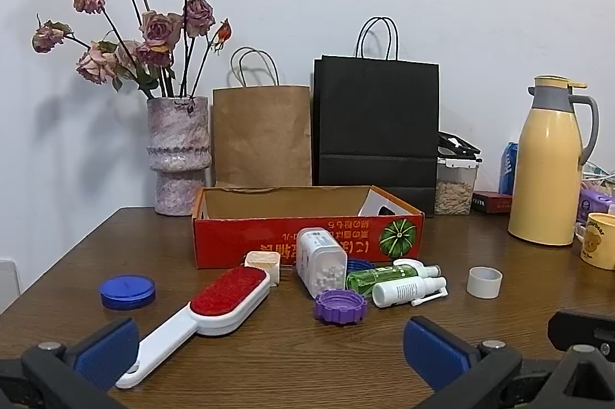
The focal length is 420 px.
If the yellow thermos were pushed a little toward the right edge of the frame, would it get farther from the centre? Answer in JSON.
=> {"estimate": "yes"}
If a bug swapped left and right in a detector, which object would it wrongly call the left one, the blue lid at [127, 292] or the white cap at [485, 281]? Answer in JSON.
=> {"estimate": "the white cap"}
If the picture were rotated 90 degrees to the right, would the green bottle at [380, 278] sit above or below the blue lid at [127, 292]? Answer in JSON.
=> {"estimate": "below"}
For the longest reach from an image edge to the white spray bottle at [408, 289], should the arm enter from the left or right edge? Answer in JSON.
=> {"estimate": "left"}
If someone looked at this image through the back of the sheet, on which side of the yellow thermos would they see the white spray bottle at [408, 289], left or right? Answer in JSON.
=> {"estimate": "right"}
